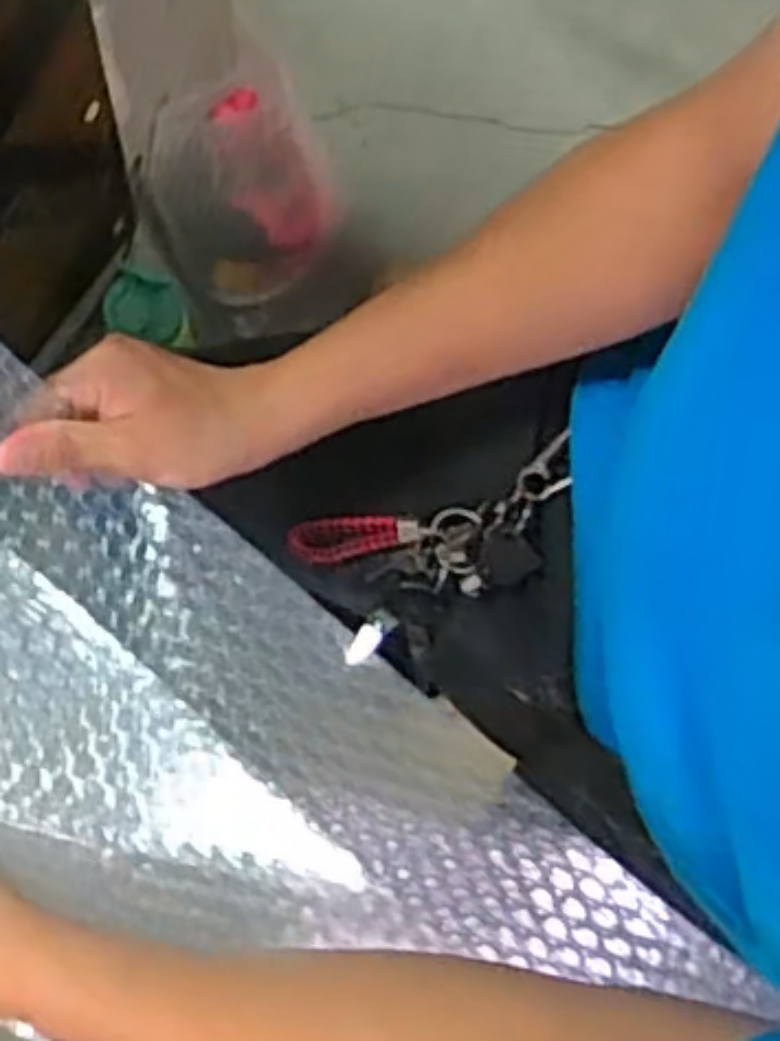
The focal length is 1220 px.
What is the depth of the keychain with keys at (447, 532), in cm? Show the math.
Opposite edges: (291, 555), (568, 457)
Real span: about 13.3 cm
Apparent span = sqrt((568 - 291)^2 + (555 - 457)^2) = 294 px
Depth = focal length * real span / apparent span = 1220 * 13.3 / 294 = 55.2 cm
